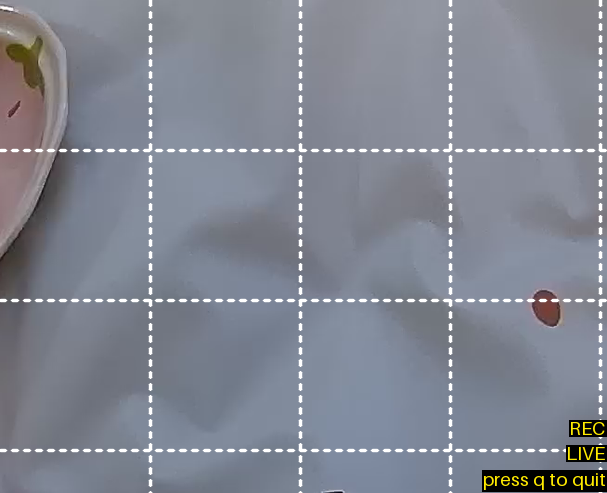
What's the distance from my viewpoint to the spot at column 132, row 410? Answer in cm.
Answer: 16.6 centimetres
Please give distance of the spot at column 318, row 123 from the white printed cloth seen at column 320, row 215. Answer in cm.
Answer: 3.2 centimetres
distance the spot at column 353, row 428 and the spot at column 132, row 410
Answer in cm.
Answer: 6.9 centimetres
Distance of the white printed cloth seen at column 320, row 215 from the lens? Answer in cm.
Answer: 17.7 centimetres
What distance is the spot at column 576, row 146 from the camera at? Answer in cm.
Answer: 17.3 centimetres
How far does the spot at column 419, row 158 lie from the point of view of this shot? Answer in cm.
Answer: 18.0 centimetres
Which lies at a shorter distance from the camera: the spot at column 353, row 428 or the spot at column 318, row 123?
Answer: the spot at column 353, row 428
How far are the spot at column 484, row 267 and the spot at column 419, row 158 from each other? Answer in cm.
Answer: 4.0 centimetres
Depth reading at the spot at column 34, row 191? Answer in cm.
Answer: 18.0 centimetres
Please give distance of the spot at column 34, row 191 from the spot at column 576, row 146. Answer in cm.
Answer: 18.4 centimetres
